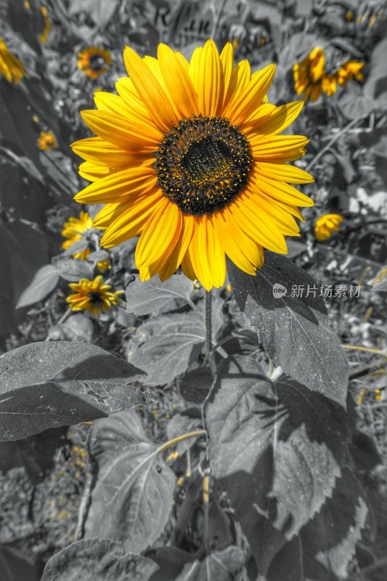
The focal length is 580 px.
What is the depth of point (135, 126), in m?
0.331
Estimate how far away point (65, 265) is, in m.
0.515
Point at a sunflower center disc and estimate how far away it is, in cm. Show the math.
Position in the image: (202, 164)
Opposite edges: (178, 207), (227, 120)
Span in pixels = √((227 − 178)² + (207 − 120)²) = 100 px
True span ≈ 6.0 cm
Distance from the camera = focal length × true span / span in pixels = 580 × 6.0 / 100 = 34.8 cm
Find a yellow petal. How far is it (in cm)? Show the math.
Position in the image: (149, 91)
Opposite edges: (125, 47), (170, 128)
Span in pixels = √((170 − 125)² + (128 − 47)²) = 93 px
True span ≈ 5.1 cm
Distance from the camera = focal length × true span / span in pixels = 580 × 5.1 / 93 = 31.8 cm
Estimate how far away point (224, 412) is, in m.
0.390
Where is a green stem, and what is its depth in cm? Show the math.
Position in the image: (180, 439)
Opposite edges: (156, 449), (205, 430)
Span in pixels = √((205 − 156)² + (449 − 430)²) = 53 px
True span ≈ 4.2 cm
Distance from the camera = focal length × true span / span in pixels = 580 × 4.2 / 53 = 46.0 cm
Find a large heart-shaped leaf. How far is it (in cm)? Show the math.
Position in the image: (279, 431)
Opposite edges: (220, 366), (324, 500)
Span in pixels = √((324 − 220)² + (500 − 366)²) = 170 px
True span ≈ 11.4 cm
Distance from the camera = focal length × true span / span in pixels = 580 × 11.4 / 170 = 38.9 cm
